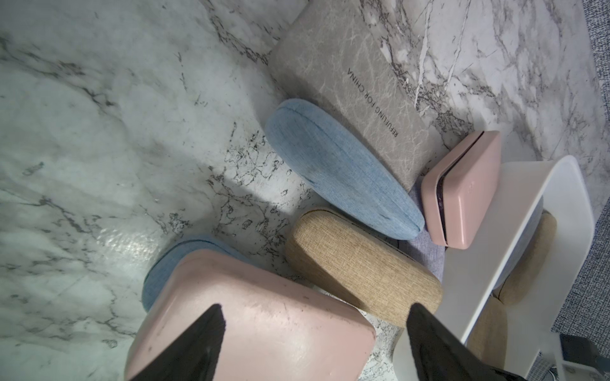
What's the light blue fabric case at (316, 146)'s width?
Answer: Roughly 5.0 centimeters.
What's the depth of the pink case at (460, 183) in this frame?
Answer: Roughly 17.6 centimeters.
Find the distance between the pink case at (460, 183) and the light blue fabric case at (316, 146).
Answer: Roughly 12.9 centimeters.
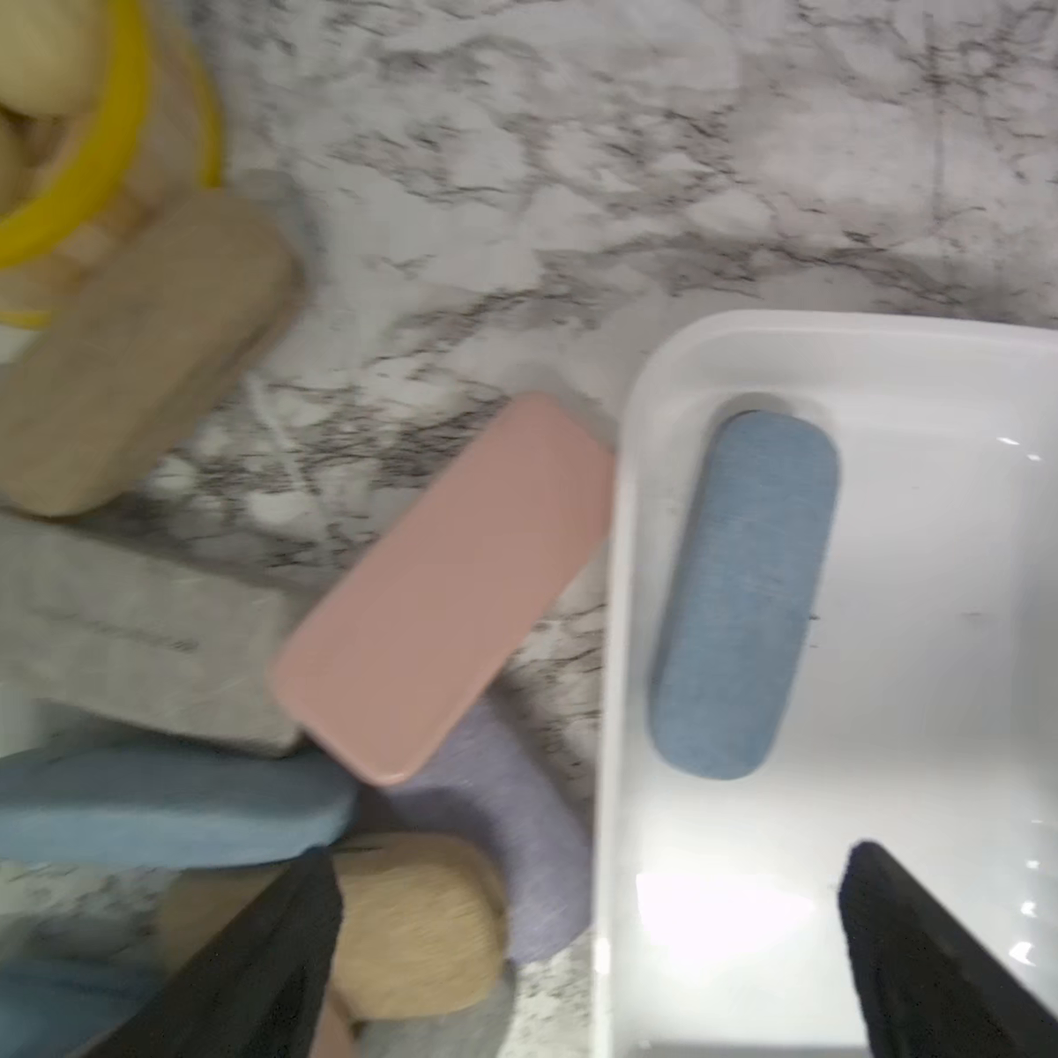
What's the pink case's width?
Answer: Roughly 6.5 centimeters.
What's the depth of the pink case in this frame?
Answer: Roughly 22.1 centimeters.
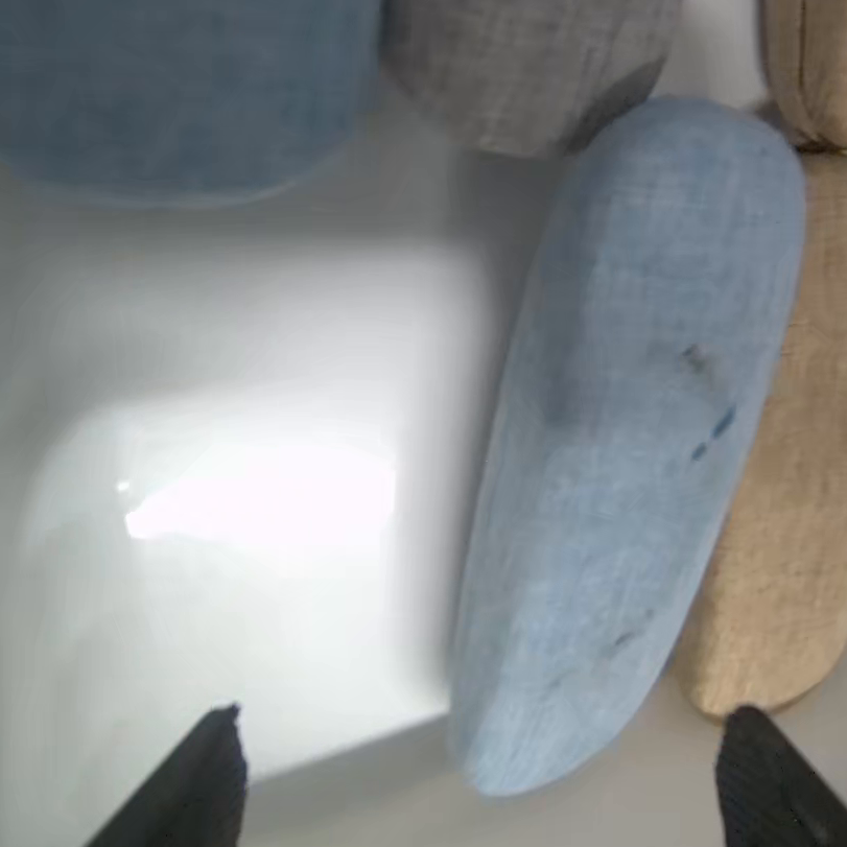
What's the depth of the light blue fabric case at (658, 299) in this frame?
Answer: Roughly 12.3 centimeters.
